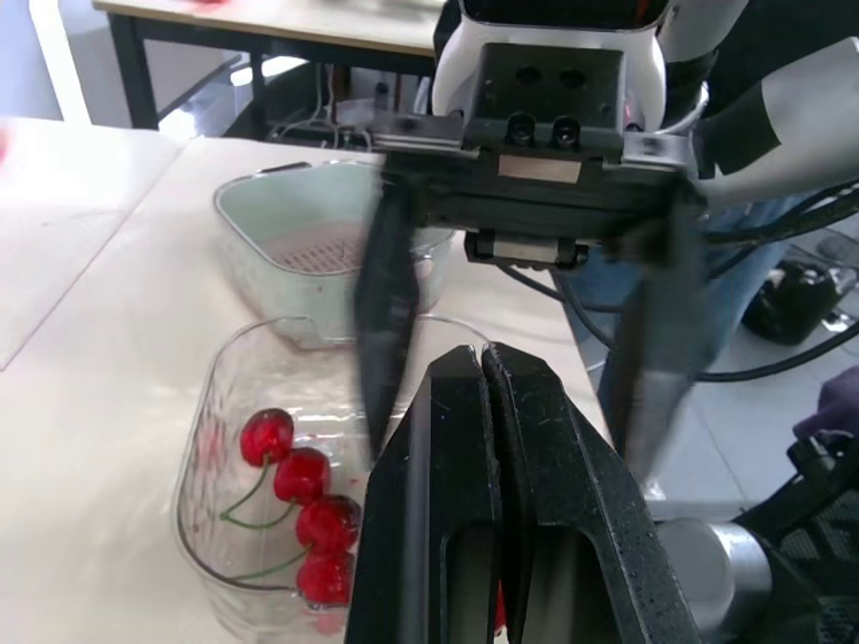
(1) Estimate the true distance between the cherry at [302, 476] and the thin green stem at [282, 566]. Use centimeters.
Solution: 4.3 centimetres
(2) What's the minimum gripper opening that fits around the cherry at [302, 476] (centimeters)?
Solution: 2.7 centimetres
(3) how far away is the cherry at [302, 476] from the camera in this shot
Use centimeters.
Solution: 26.8 centimetres
